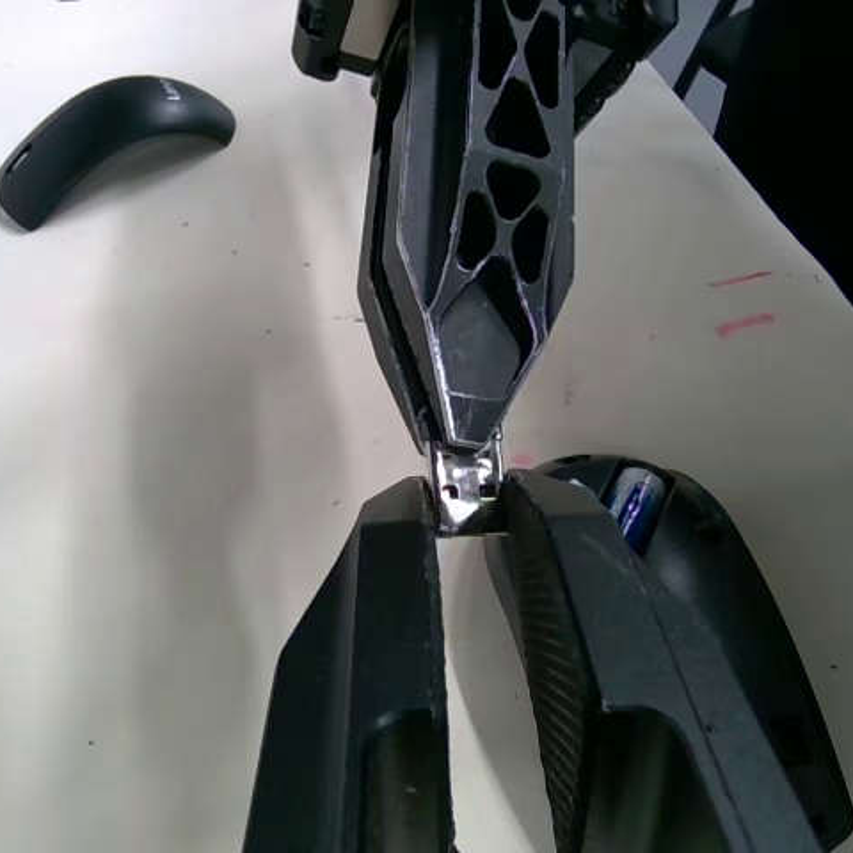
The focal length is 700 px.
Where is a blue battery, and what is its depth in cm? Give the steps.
Position in the image: (637, 498)
Edge pixels: (610, 495), (656, 518)
Span in the image = √((656 − 610)² + (518 − 495)²) = 51 px
Real span ≈ 1.2 cm
Depth = focal length × real span / span in the image = 700 × 1.2 / 51 = 16.5 cm
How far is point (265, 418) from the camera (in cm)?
22.7
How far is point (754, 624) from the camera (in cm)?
15.0
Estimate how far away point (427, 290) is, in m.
0.095
